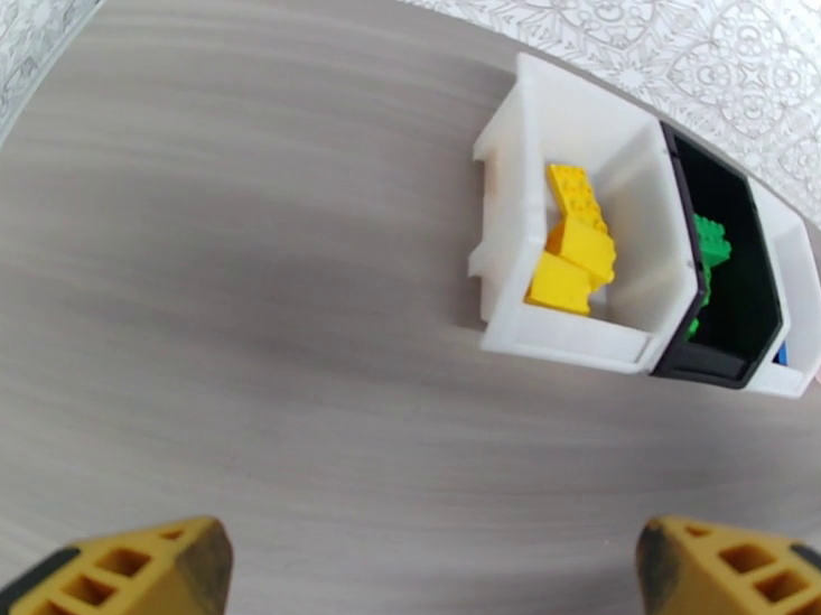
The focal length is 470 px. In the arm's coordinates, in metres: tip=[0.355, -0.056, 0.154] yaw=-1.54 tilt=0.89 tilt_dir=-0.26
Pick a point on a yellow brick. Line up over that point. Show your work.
Yellow brick: at (576, 242)
Spot straight below the gripper: (331, 517)
Offset right in the image ≈ 0.134 m
Offset up in the image ≈ 0.159 m
Image right, in the arm's axes = (cos(yaw), sin(yaw)) = (cos(-1.54), sin(-1.54)) = (0.031, -1.000)
Image up, in the arm's axes = (-sin(yaw), cos(yaw)) = (1.000, 0.031)
Move = offset right × image right + offset up × image up = 0.134 × (0.031, -1.000) + 0.159 × (1.000, 0.031) = (0.163, -0.129) m
New position = tip + move = (0.355, -0.056) + (0.163, -0.129) = (0.518, -0.185) m
Distance to move = √(0.163² + (-0.129)²) = 0.208 m
Lined up to begin with (within 0.02 m)? 0.208 ≥ 0.02, so no
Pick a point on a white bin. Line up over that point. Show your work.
White bin: at (557, 117)
Spot straight below the gripper: (331, 517)
Offset right in the image ≈ 0.127 m
Offset up in the image ≈ 0.254 m
Image right, in the arm's axes = (cos(yaw), sin(yaw)) = (cos(-1.54), sin(-1.54)) = (0.031, -1.000)
Image up, in the arm's axes = (-sin(yaw), cos(yaw)) = (1.000, 0.031)
Move = offset right × image right + offset up × image up = 0.127 × (0.031, -1.000) + 0.254 × (1.000, 0.031) = (0.258, -0.119) m
New position = tip + move = (0.355, -0.056) + (0.258, -0.119) = (0.613, -0.175) m
Distance to move = √(0.258² + (-0.119)²) = 0.284 m
Lined up to begin with (within 0.02 m)? 0.284 ≥ 0.02, so no
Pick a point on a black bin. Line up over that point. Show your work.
Black bin: at (740, 323)
Spot straight below the gripper: (331, 517)
Offset right in the image ≈ 0.303 m
Offset up in the image ≈ 0.125 m
Image right, in the arm's axes = (cos(yaw), sin(yaw)) = (cos(-1.54), sin(-1.54)) = (0.031, -1.000)
Image up, in the arm's axes = (-sin(yaw), cos(yaw)) = (1.000, 0.031)
Move = offset right × image right + offset up × image up = 0.303 × (0.031, -1.000) + 0.125 × (1.000, 0.031) = (0.134, -0.299) m
New position = tip + move = (0.355, -0.056) + (0.134, -0.299) = (0.489, -0.355) m
Distance to move = √(0.134² + (-0.299)²) = 0.328 m
Lined up to begin with (within 0.02 m)? 0.328 ≥ 0.02, so no
